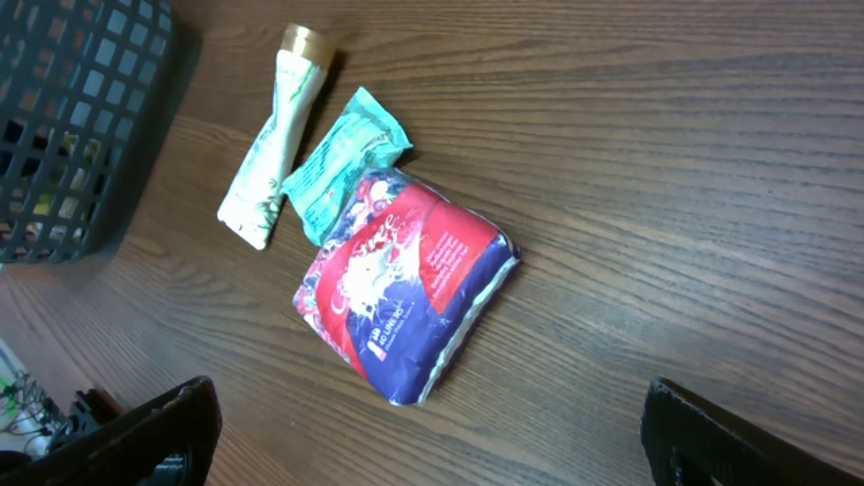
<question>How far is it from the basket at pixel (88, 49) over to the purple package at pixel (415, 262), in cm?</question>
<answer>Around 44.3 cm.</answer>
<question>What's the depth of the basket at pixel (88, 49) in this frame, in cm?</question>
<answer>About 45.5 cm.</answer>
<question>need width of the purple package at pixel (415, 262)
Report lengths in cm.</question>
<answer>My estimate is 12.3 cm.</answer>
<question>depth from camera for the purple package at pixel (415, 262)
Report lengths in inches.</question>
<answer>11.2 in from the camera.</answer>
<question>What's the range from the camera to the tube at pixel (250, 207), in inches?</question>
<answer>16.8 in.</answer>
